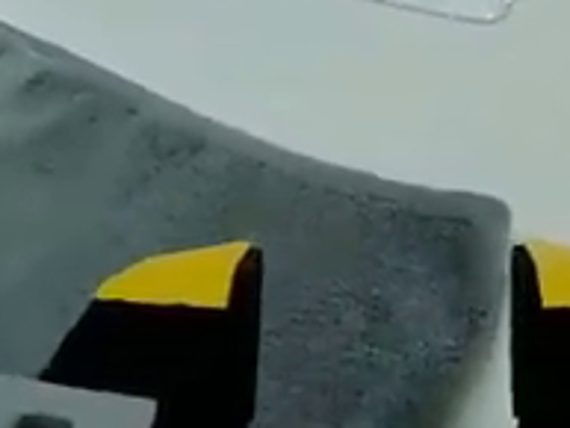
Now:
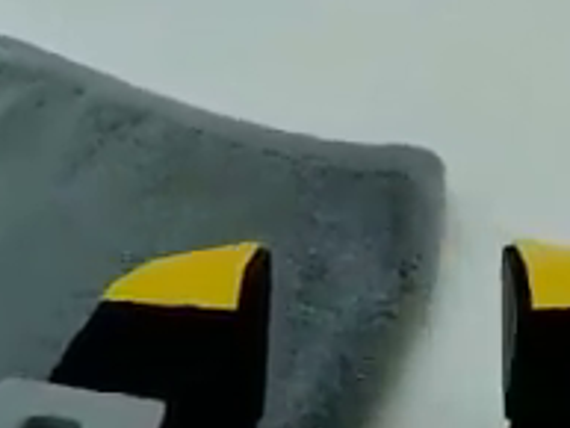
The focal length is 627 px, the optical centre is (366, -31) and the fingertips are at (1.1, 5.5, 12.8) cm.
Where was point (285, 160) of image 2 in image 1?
[349, 201]
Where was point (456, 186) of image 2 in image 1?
[516, 229]
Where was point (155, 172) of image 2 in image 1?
[213, 202]
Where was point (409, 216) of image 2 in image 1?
[474, 263]
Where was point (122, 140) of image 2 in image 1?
[180, 167]
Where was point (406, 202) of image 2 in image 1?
[471, 249]
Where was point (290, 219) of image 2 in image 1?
[354, 260]
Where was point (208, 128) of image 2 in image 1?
[270, 161]
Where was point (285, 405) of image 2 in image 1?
out of view
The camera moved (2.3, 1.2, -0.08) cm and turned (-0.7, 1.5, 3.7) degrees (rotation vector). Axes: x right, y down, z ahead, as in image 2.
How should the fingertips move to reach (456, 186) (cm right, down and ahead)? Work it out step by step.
Same point in image 1: (516, 229)
Lens distortion: too large to triangulate
Estimated depth ≈ 20.2 cm
Right of the camera ≈ 3.0 cm
Down from the camera ≈ 7.3 cm
Offset = (right, down, depth) - fingertips = (3.0, 7.3, 20.2) - (1.1, 5.5, 12.8) = (1.9, 1.8, 7.4) cm
Between the fingers? no
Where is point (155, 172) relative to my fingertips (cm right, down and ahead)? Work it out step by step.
Same point in image 1: (213, 202)
Lens distortion: too large to triangulate
Estimated depth ≈ 22.3 cm
Right of the camera ≈ -8.2 cm
Down from the camera ≈ 7.8 cm
Offset = (right, down, depth) - fingertips = (-8.2, 7.8, 22.3) - (1.1, 5.5, 12.8) = (-9.3, 2.3, 9.5) cm
Between the fingers? no
